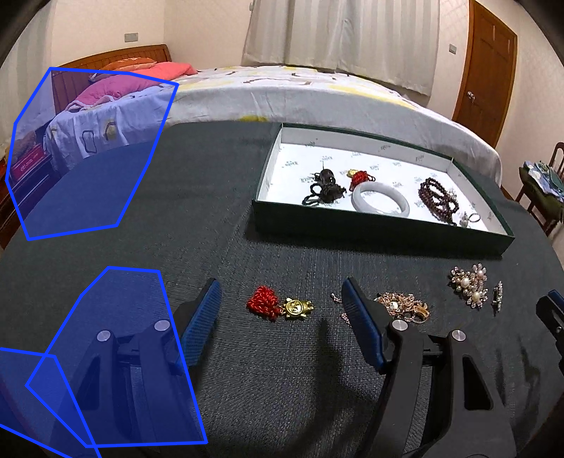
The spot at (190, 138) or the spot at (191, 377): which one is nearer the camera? Between the spot at (190, 138) and the spot at (191, 377), the lens is nearest to the spot at (191, 377).
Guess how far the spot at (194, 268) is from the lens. The spot at (194, 268) appears at a camera distance of 15.9 cm.
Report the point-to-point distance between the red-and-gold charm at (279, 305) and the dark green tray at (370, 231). In the real scene, the red-and-gold charm at (279, 305) and the dark green tray at (370, 231) are separated by 9.6 cm, point to point.
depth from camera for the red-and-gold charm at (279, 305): The red-and-gold charm at (279, 305) has a depth from the camera of 14.1 cm.
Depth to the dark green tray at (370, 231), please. Along the camera's viewing axis, the dark green tray at (370, 231) is 17.2 cm out.
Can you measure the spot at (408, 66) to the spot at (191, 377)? The 3D distance between the spot at (408, 66) and the spot at (191, 377) comes to 214.0 cm.
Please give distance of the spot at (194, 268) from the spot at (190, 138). The distance from the spot at (194, 268) to the spot at (190, 138) is 30.1 cm.
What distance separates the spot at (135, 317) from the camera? Along the camera's viewing axis, the spot at (135, 317) is 12.2 cm out.
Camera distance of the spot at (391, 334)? The depth at the spot at (391, 334) is 7.0 cm.
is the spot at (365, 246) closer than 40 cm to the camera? yes
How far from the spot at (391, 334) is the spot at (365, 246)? The actual distance between the spot at (365, 246) and the spot at (391, 334) is close to 12.1 cm.
